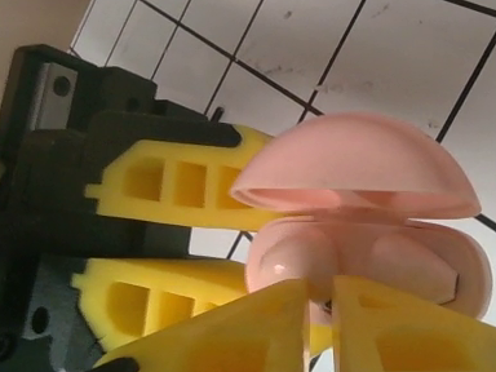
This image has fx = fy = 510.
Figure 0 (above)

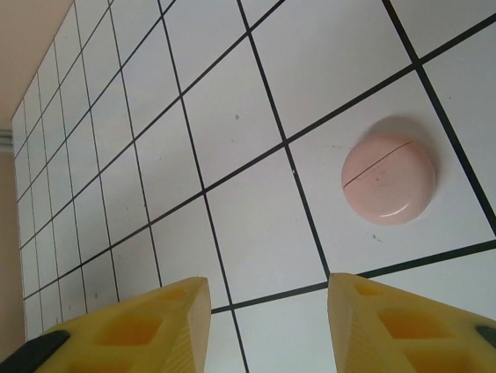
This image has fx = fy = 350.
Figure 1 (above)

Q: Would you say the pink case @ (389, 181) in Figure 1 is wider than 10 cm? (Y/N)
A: N
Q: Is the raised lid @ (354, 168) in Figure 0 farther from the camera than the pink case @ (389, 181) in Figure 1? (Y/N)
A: N
